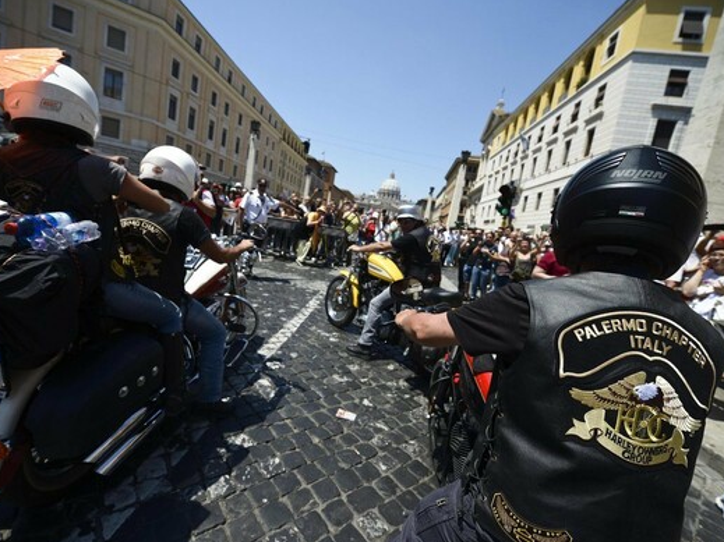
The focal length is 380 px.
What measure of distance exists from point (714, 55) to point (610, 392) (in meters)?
14.6

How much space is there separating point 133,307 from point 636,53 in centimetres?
2888

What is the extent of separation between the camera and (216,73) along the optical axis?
43.0 m

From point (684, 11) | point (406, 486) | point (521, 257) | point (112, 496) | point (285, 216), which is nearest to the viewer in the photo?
point (112, 496)

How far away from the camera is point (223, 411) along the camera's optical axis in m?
3.01

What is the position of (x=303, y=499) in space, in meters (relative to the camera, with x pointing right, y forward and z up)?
(-0.37, 2.33, -1.42)

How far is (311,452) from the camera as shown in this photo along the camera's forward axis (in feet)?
9.14

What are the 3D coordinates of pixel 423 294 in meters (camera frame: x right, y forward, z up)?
(0.47, 2.95, -0.18)

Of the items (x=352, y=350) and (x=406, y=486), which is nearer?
(x=406, y=486)

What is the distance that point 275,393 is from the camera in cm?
352

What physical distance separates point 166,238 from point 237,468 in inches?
62.6

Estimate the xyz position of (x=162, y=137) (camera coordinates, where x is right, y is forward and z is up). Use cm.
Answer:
(-1864, 3495, 1247)

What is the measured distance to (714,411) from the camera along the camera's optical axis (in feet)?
14.7

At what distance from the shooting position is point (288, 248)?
1188cm

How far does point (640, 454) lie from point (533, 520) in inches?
13.0

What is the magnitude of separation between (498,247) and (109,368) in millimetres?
12747

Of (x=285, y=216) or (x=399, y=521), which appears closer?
(x=399, y=521)

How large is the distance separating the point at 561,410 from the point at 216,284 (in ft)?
10.5

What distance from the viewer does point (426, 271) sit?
4666 mm

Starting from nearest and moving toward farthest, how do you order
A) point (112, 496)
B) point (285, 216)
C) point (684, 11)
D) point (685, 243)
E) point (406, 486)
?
point (685, 243)
point (112, 496)
point (406, 486)
point (285, 216)
point (684, 11)

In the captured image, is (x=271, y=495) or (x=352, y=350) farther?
(x=352, y=350)

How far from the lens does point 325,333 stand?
5.42m

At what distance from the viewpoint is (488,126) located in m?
56.3
